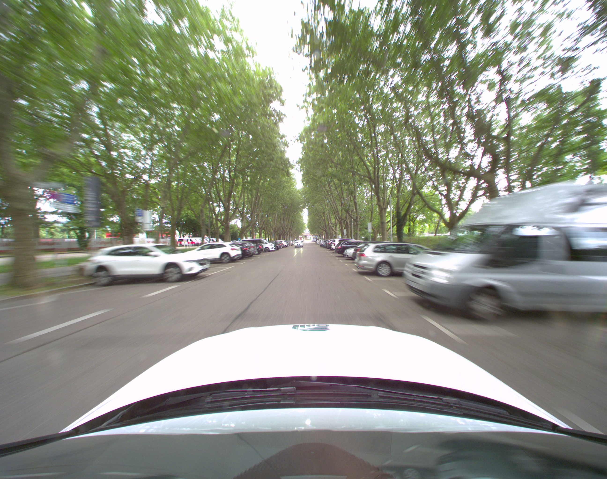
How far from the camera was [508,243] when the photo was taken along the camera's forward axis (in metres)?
5.40

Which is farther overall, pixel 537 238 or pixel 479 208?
pixel 479 208

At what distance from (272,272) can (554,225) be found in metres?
9.38

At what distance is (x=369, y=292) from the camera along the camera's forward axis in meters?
6.51

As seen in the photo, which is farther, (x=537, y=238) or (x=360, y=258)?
(x=360, y=258)

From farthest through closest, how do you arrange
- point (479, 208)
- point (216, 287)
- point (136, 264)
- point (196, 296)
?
1. point (136, 264)
2. point (216, 287)
3. point (196, 296)
4. point (479, 208)

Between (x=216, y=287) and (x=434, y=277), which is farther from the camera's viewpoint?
(x=216, y=287)

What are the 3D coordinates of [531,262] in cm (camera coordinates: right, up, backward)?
(417, -45, -423)

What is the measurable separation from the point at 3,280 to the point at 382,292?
16.5 m

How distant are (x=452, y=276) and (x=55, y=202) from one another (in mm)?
13496

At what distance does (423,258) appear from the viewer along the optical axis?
516 cm

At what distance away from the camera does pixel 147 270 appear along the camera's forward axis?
892 centimetres

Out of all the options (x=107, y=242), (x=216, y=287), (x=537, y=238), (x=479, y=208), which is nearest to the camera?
(x=537, y=238)

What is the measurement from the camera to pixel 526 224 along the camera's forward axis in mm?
4285

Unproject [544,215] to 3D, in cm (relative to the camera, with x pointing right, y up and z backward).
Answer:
(451, 43, -432)

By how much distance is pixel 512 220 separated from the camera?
4359mm

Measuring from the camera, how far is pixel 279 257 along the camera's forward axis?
20.0m

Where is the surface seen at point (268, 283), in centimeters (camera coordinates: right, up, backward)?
(-138, -159, -804)

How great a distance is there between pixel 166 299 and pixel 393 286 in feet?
21.8

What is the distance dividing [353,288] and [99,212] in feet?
47.1

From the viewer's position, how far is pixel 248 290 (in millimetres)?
6980

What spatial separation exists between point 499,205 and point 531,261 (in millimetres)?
1319

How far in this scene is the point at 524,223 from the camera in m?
4.27
